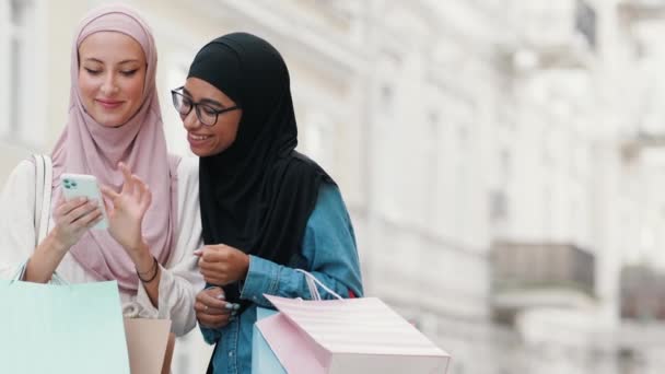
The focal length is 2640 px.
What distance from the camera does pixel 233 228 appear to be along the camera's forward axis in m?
5.85

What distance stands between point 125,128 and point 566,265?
1445 inches

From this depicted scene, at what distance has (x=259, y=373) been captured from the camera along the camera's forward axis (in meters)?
5.55

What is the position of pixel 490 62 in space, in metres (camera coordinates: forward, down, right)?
(39.81, -1.87, 2.38)

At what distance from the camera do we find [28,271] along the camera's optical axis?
549cm

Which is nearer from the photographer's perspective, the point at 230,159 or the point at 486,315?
the point at 230,159

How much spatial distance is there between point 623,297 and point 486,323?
16.5 m

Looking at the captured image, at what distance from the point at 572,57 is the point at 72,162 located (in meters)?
38.9

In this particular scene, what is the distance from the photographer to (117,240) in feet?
18.1

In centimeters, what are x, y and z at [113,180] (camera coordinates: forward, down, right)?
(576, -1, -48)

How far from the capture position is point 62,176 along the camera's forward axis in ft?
17.2

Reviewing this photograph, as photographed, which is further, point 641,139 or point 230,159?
point 641,139

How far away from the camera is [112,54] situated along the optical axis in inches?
227

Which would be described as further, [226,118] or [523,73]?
[523,73]

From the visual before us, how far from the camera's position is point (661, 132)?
56806 mm

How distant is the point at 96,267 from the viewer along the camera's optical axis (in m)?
5.72

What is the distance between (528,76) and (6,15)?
23959mm

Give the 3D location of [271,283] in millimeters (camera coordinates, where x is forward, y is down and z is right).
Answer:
(5722, 210, -132)

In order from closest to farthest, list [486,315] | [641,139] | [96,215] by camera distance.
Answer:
[96,215] → [486,315] → [641,139]

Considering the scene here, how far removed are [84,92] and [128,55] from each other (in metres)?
0.12

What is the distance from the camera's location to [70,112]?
5.83 m

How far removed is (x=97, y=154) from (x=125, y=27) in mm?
283

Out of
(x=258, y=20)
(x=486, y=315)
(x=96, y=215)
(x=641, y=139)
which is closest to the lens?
(x=96, y=215)
